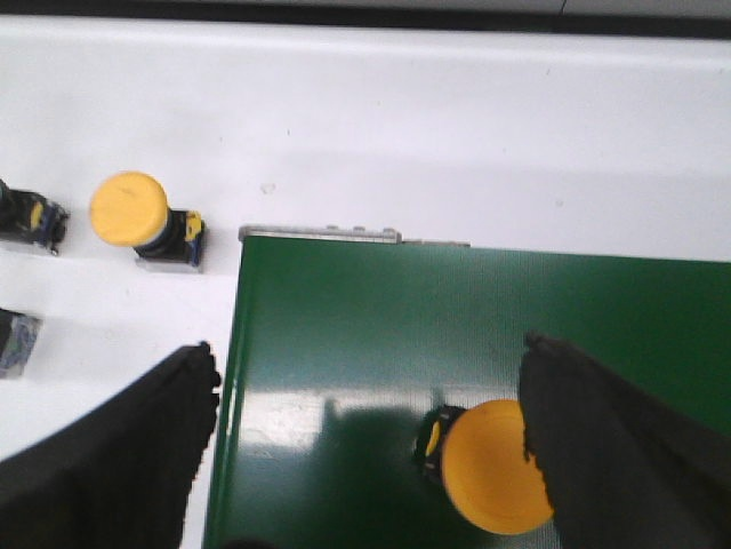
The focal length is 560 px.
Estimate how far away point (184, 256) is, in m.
0.313
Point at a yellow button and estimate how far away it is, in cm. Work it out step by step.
Position in the image: (128, 212)
Endpoints: (91, 216), (167, 203)
Size in the image = sqrt((167 - 91)^2 + (216 - 203)^2) = 77 px
Physical size ≈ 3.7 cm
Depth = focal length * physical size / size in the image = 560 * 3.7 / 77 = 26.9 cm
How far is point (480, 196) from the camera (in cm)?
34.7
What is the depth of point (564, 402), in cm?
9.9
